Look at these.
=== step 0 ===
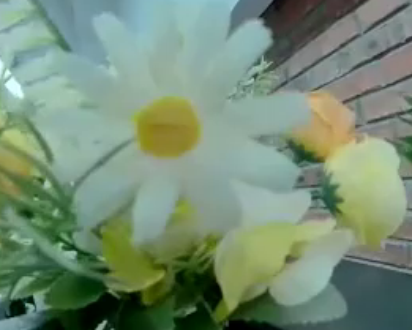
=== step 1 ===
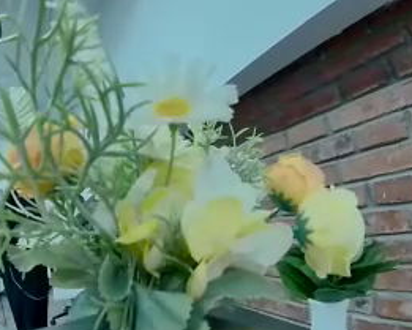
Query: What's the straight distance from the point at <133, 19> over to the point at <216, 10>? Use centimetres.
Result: 79.9
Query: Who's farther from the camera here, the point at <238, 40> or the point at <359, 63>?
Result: point at <238, 40>
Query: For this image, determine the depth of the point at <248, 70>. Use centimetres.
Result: 60.4
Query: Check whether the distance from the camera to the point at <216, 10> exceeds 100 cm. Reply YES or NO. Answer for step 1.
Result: NO
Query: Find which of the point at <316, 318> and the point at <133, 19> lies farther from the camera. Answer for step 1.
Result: point at <133, 19>
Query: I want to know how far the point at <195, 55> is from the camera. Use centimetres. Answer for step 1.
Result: 76.2
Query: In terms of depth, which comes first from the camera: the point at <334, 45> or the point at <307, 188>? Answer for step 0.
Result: point at <334, 45>
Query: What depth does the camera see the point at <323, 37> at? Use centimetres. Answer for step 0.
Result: 53.0
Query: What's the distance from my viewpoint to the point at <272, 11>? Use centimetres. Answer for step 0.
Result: 64.6
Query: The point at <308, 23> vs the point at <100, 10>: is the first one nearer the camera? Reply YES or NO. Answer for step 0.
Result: YES
